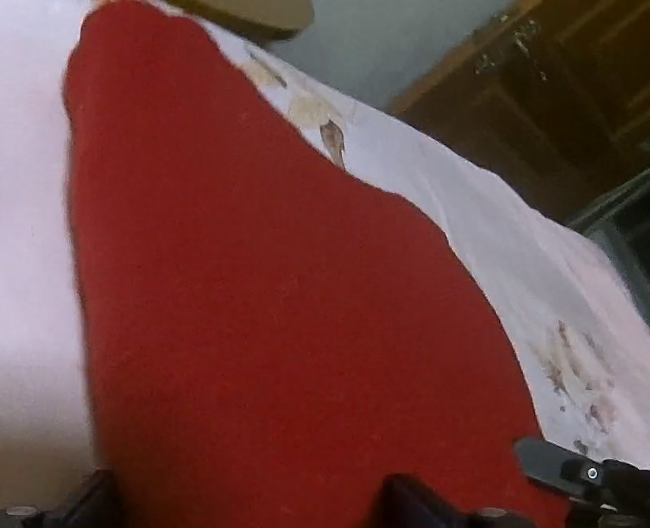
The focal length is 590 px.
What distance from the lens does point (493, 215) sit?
24.26 inches

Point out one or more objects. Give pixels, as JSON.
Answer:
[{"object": "red garment", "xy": [257, 302]}]

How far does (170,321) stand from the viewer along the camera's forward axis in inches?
6.09

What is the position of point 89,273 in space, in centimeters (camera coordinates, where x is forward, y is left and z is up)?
(16.7, 7.0, -0.2)

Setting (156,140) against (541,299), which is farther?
(541,299)

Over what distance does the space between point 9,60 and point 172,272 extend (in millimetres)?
128

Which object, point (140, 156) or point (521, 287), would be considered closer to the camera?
point (140, 156)

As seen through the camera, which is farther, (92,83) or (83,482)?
(92,83)

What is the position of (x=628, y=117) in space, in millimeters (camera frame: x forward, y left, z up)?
(1559, -902, 456)

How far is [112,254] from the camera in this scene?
16.8cm

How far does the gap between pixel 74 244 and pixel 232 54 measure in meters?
0.225

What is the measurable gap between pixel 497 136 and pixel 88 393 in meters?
1.503

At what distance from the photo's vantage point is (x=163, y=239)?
0.569 ft

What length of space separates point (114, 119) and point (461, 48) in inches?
49.73

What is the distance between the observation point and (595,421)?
0.526 m

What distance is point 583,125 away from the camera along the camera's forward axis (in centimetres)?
154.9

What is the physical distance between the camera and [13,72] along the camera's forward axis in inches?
8.09

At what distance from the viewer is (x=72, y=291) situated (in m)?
0.170
